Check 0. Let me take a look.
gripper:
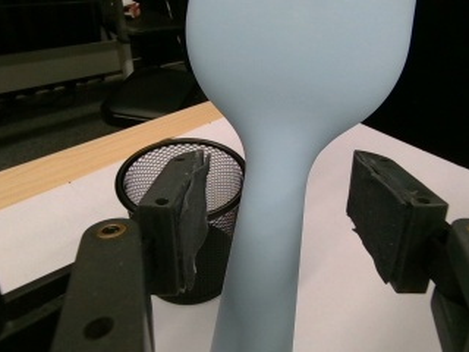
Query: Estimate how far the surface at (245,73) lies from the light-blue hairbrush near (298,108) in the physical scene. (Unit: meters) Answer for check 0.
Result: 0.018
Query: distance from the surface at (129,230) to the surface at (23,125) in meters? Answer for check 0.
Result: 1.947
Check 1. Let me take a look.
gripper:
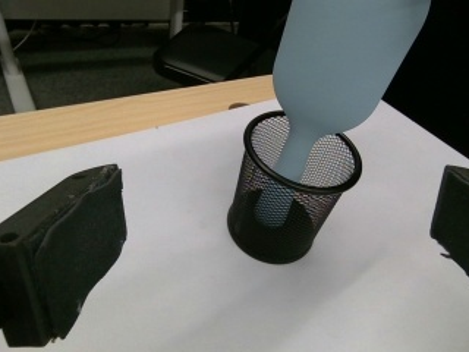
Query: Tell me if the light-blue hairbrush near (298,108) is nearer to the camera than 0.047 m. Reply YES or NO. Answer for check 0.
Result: NO
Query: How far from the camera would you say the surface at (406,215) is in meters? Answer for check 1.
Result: 0.347
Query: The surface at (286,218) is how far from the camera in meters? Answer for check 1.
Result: 0.230
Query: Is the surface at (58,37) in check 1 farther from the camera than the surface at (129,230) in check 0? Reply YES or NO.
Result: YES
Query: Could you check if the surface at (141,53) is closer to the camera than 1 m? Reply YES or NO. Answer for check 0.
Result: NO
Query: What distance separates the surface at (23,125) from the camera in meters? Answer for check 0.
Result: 1.692
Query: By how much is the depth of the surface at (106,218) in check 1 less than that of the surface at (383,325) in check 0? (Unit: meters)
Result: 0.156
